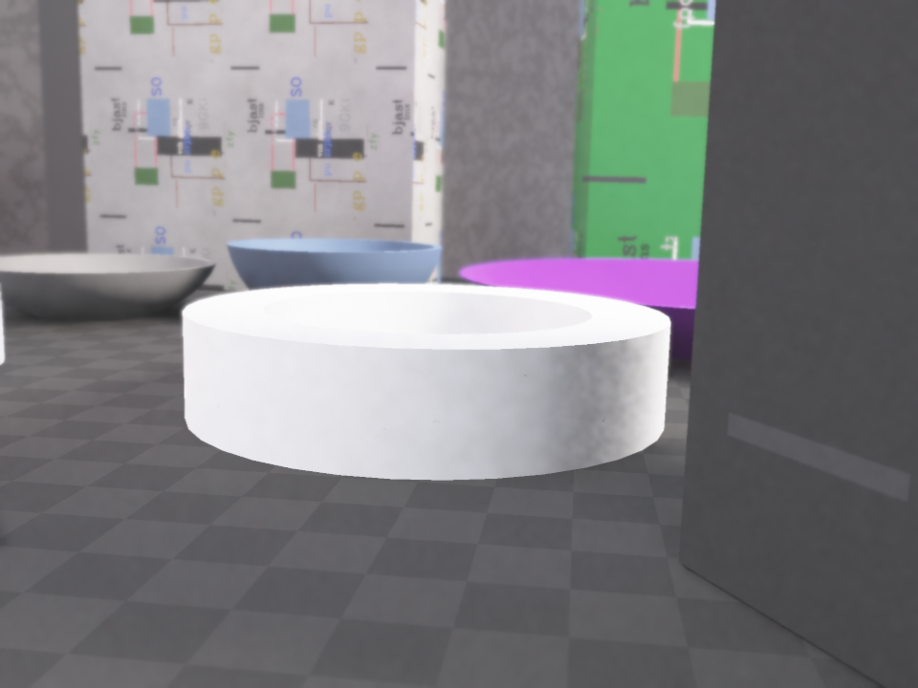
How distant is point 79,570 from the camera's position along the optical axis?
128mm

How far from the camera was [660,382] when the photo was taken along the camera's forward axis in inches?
7.89

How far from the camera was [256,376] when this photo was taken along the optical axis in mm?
178

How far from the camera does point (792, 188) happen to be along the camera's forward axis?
0.111 meters

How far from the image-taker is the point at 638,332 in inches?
7.63

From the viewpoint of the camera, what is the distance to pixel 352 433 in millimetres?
171

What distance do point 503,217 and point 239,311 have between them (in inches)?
175.54

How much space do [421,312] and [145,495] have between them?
11.4 centimetres

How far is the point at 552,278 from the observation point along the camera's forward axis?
0.405m

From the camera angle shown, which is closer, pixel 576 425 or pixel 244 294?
pixel 576 425

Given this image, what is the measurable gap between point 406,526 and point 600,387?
0.052m

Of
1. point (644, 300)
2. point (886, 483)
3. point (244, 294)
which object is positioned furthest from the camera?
point (644, 300)

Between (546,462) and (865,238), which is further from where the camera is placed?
(546,462)

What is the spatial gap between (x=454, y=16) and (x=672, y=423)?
422.6 cm

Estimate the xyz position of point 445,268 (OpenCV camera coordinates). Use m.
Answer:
(-0.063, -0.343, 4.344)

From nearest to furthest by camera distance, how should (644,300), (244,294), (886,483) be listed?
(886,483), (244,294), (644,300)

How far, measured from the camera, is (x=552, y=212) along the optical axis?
491.7 centimetres

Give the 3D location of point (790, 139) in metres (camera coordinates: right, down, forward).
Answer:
(0.039, -0.024, 0.111)

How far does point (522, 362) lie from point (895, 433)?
8.0 centimetres

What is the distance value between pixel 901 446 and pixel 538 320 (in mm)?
153

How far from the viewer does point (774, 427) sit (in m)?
0.115

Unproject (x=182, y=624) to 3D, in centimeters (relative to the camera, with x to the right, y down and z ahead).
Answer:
(-3.3, 3.4, 11.3)

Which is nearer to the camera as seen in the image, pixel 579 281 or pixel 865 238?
pixel 865 238
